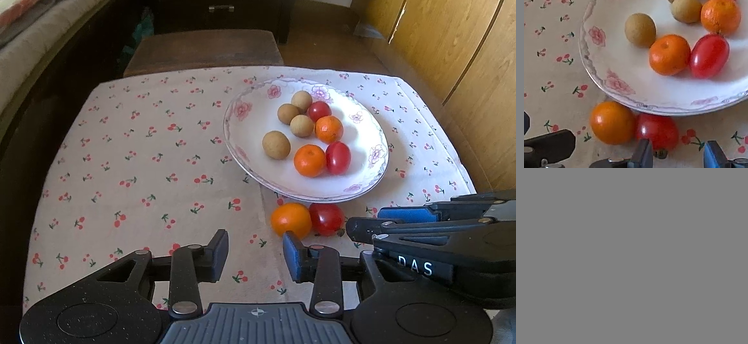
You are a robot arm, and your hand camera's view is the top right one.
Q: Check which of the loose tomato at (657, 130) and the white flowered plate at (612, 29) is farther from the camera.
A: Looks like the white flowered plate.
Q: Looking at the loose tomato at (657, 130), how wide is it, in centimeters?
A: Just about 2.9cm.
